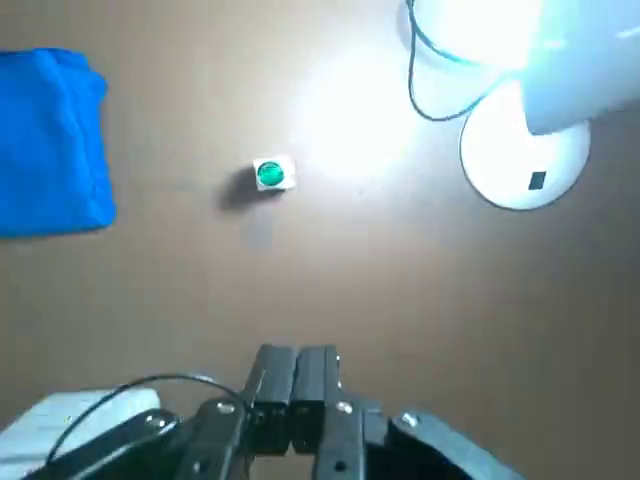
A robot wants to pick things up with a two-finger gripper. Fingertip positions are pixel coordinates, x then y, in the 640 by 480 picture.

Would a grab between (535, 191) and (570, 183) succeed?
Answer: No

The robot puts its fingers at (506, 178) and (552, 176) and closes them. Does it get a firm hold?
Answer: Yes

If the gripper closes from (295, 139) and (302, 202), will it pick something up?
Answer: No

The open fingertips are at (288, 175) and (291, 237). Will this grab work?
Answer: No

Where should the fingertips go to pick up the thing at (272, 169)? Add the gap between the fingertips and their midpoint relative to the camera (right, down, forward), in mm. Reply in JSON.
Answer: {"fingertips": [[274, 146], [275, 199]], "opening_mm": 50, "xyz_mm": [-46, -68, 371]}

